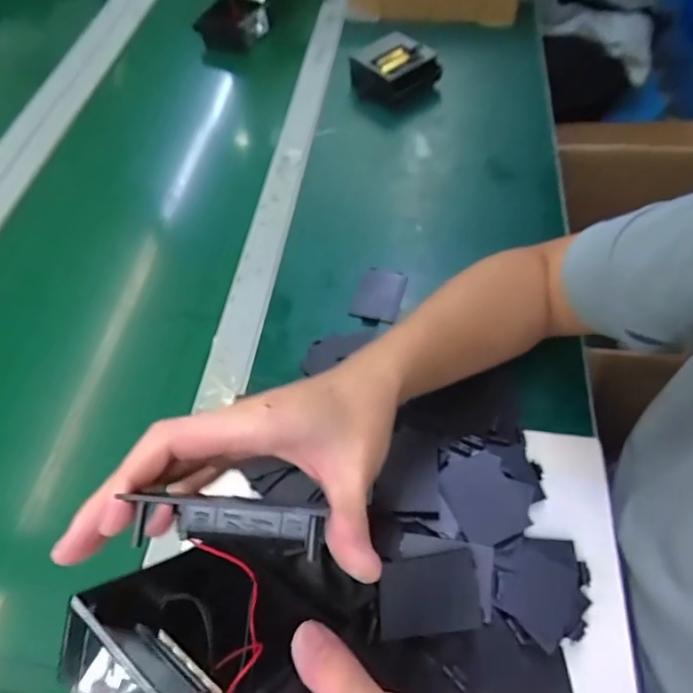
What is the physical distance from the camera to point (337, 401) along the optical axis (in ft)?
0.810

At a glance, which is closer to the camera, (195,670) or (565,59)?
(195,670)

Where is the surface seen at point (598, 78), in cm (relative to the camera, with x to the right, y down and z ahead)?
(54.0, -57.5, 108.4)

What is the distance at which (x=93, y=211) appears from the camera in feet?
5.062

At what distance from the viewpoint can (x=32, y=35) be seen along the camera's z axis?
1.023 m

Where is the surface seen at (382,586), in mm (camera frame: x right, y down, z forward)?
(23, 153, 321)

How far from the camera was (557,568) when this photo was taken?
342 millimetres

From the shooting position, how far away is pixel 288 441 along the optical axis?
222mm

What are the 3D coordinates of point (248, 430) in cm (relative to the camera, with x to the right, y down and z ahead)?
(-4.2, 3.6, 21.7)

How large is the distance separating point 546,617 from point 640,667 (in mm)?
77

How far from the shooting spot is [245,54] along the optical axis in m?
0.840

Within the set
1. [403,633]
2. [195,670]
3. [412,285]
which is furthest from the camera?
[412,285]

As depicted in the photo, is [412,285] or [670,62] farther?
[670,62]

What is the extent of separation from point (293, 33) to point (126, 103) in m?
0.549

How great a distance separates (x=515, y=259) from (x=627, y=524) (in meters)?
0.211

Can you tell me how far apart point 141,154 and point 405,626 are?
59.64 inches

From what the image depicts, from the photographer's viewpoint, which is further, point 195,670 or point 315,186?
point 315,186

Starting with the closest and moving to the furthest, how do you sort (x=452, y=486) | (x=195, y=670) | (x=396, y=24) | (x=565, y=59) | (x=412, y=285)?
(x=195, y=670) → (x=452, y=486) → (x=412, y=285) → (x=396, y=24) → (x=565, y=59)

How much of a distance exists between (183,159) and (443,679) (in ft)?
4.990

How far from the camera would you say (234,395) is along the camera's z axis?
45.1 cm

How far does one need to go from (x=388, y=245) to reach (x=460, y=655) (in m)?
0.368

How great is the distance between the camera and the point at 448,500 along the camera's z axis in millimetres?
366

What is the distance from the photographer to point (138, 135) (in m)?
1.429
